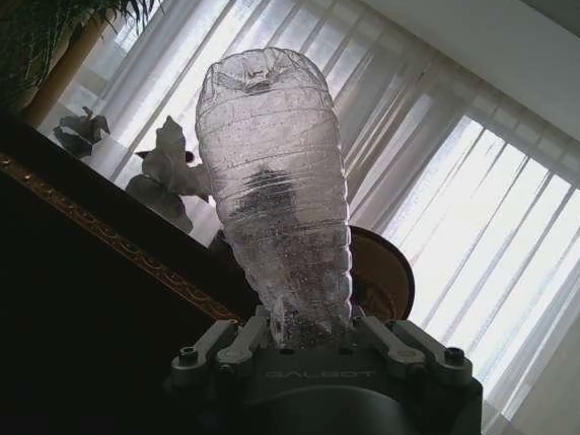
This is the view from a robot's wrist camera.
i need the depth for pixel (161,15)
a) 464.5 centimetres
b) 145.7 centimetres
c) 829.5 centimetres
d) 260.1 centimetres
d) 260.1 centimetres
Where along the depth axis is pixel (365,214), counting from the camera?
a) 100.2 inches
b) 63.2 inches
a) 100.2 inches
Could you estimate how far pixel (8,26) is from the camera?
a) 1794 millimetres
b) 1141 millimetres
a) 1794 millimetres
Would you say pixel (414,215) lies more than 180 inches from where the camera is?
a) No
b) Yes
a) No
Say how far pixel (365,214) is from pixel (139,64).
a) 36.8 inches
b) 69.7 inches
b) 69.7 inches
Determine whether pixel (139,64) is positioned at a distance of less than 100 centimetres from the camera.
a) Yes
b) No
b) No
